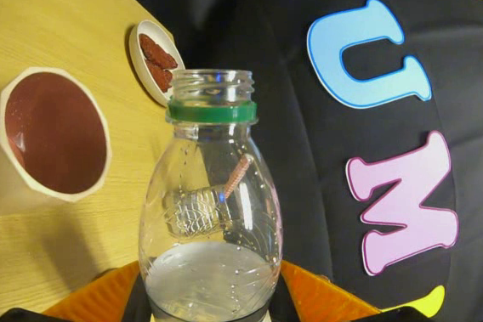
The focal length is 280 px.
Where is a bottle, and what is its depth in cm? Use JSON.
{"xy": [211, 216], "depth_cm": 9.2}
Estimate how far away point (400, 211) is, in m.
0.562
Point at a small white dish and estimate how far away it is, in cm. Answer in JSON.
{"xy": [147, 27], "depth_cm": 59.8}
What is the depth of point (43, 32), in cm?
32.7
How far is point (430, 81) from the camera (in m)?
0.558
